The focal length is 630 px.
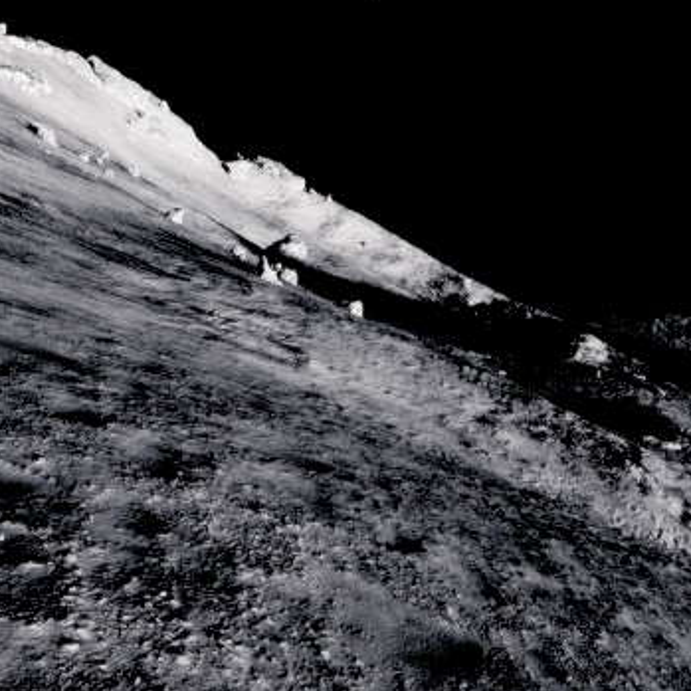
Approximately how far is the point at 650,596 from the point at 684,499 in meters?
16.6

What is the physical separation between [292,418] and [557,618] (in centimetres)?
545

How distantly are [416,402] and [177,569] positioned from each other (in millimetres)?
18789

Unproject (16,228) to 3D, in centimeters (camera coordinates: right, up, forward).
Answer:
(-940, 336, 1716)

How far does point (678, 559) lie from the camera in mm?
19997

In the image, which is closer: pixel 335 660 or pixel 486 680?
pixel 335 660

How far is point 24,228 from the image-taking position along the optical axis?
701 inches

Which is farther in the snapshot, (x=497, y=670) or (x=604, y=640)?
(x=604, y=640)

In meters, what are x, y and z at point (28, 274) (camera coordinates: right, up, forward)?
(-6.56, 1.50, 12.58)

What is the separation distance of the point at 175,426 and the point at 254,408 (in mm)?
3373

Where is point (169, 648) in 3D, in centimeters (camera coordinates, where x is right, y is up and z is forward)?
(-102, -167, 387)

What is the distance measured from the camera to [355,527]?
7.77 metres

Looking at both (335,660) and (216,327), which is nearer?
(335,660)

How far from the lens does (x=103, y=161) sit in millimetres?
72598

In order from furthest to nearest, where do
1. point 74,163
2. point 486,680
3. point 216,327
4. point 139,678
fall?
1. point 74,163
2. point 216,327
3. point 486,680
4. point 139,678

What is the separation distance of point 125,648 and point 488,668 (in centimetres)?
344

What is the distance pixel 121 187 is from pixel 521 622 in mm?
60312

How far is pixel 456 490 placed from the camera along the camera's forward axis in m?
13.3

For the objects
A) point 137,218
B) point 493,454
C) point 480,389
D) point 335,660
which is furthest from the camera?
point 137,218

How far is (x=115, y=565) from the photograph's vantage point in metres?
4.38

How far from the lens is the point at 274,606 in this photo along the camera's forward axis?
4.99m

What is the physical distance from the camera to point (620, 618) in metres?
9.87

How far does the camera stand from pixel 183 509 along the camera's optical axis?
5.79 m
